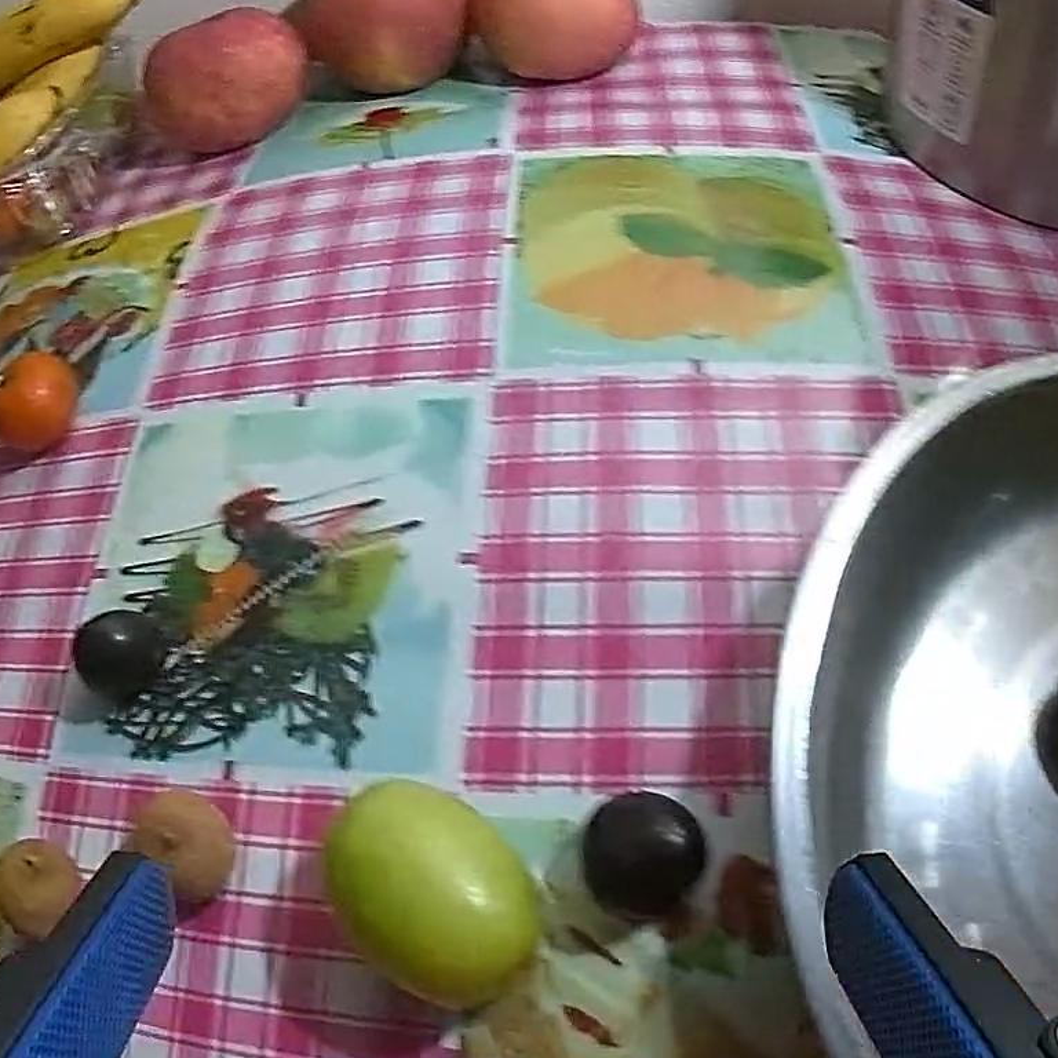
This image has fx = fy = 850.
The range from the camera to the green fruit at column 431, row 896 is 6 inches.
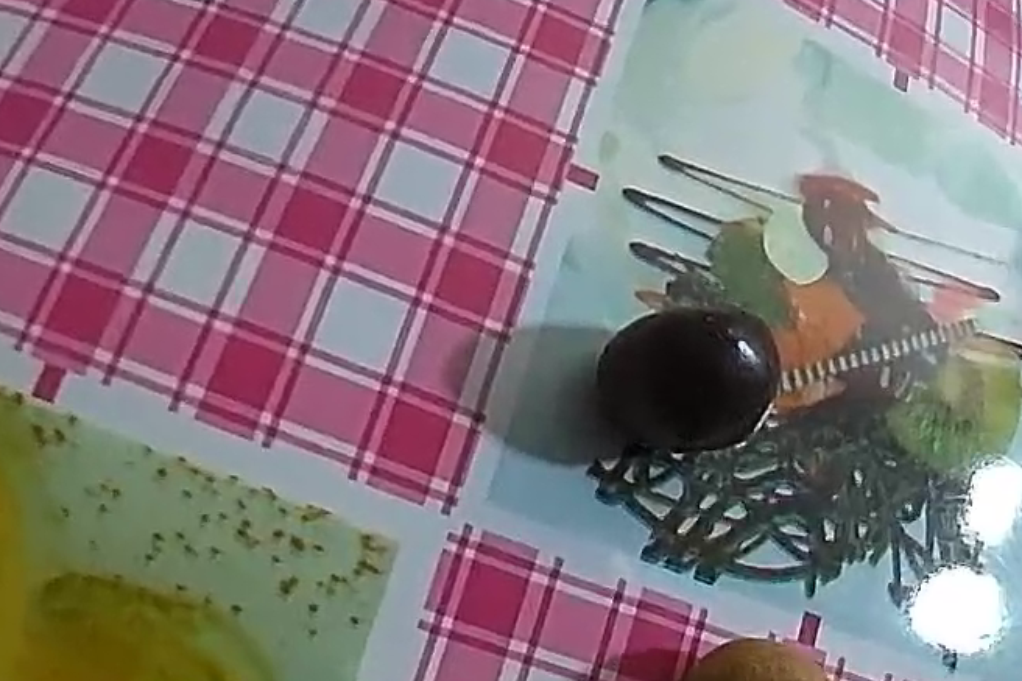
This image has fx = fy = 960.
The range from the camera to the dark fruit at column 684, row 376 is 5 inches.
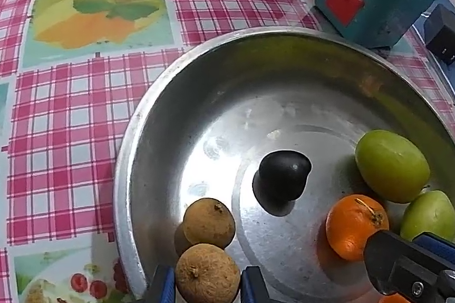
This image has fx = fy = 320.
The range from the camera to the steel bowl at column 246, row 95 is 8 inches.
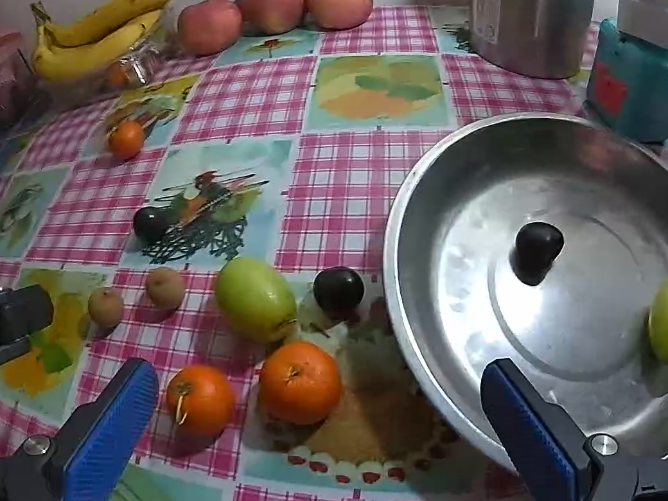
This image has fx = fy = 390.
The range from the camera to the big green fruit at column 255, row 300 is 8 inches.
